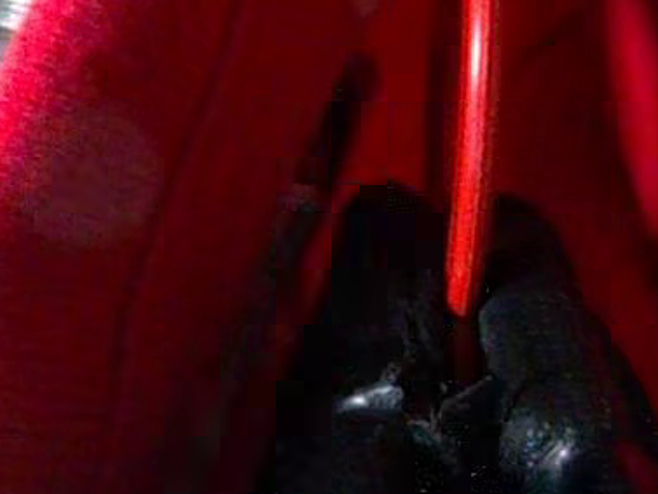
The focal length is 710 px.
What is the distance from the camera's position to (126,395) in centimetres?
6.5

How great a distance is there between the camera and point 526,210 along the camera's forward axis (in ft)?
0.253

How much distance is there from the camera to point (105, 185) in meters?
0.060

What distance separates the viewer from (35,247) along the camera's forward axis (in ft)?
0.190

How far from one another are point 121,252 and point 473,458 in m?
0.035

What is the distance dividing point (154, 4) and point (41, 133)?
14 mm

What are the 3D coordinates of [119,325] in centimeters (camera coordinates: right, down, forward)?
(-1.8, 0.7, 6.4)

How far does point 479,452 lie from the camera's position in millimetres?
62

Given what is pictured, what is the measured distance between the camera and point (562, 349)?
0.063 meters

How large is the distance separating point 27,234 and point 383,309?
0.030 metres

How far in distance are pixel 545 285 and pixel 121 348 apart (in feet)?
0.128

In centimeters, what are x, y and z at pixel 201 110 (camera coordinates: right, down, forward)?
(-1.1, -1.2, 6.4)

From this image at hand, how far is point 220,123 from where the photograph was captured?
0.066 m

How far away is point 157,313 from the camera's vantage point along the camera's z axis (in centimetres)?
6.6

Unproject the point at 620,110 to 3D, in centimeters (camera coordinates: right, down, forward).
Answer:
(4.6, -2.2, 10.8)

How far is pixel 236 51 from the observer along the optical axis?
6.5 centimetres
